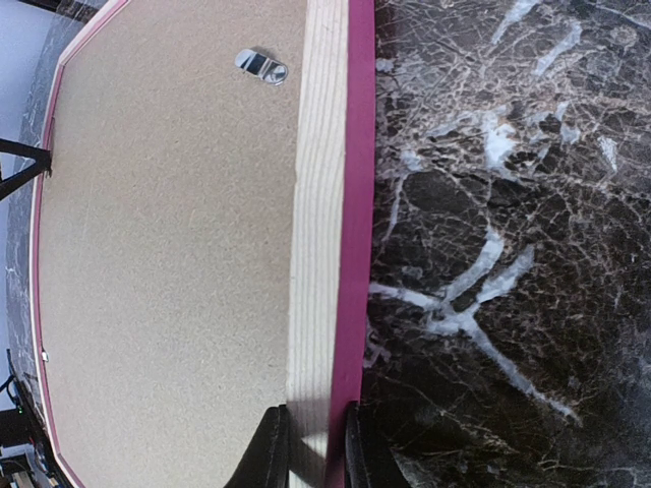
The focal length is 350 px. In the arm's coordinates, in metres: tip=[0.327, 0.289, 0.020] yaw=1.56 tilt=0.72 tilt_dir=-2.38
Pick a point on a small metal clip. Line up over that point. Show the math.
Small metal clip: at (272, 71)
Where the gripper would land: (317, 421)
Gap right in the picture ≈ -0.018 m
Gap up in the picture ≈ 0.112 m
Picture right, in the arm's axes = (cos(yaw), sin(yaw)) = (cos(1.56), sin(1.56)) = (0.011, 1.000)
Picture up, in the arm's axes = (-sin(yaw), cos(yaw)) = (-1.000, 0.011)
Move = gap right * picture right + gap up * picture up = -0.018 * (0.011, 1.000) + 0.112 * (-1.000, 0.011) = (-0.112, -0.017) m
Goal = tip + move = (0.327, 0.289) + (-0.112, -0.017) = (0.215, 0.272) m
Distance to move = sqrt((-0.112)^2 + (-0.017)^2) = 0.113 m
Lined up to begin with (within 0.02 m)? 0.113 >= 0.02, so no
